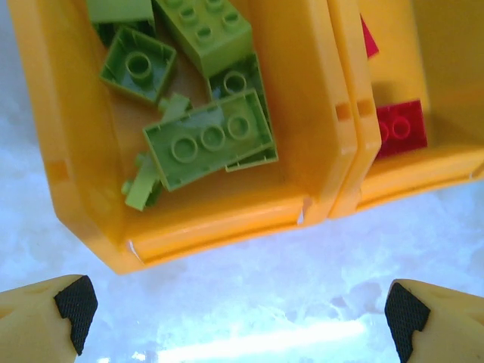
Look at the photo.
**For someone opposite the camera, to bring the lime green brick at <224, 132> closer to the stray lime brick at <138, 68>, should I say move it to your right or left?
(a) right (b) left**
a

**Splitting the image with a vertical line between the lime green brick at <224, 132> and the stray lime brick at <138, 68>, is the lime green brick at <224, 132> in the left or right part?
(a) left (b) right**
b

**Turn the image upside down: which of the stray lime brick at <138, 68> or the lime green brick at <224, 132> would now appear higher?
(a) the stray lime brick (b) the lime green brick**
b

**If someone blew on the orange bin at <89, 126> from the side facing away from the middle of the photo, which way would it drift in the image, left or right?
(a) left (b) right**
b

